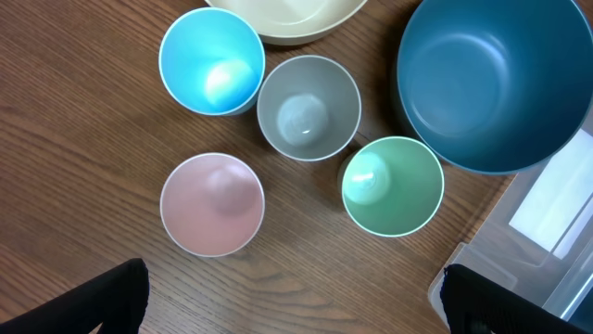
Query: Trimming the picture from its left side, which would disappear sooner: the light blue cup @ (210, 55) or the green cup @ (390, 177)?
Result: the light blue cup
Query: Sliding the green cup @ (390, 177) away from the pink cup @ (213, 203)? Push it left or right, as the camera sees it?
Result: right
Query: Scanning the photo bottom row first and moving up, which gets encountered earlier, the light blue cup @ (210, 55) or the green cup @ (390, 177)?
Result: the green cup
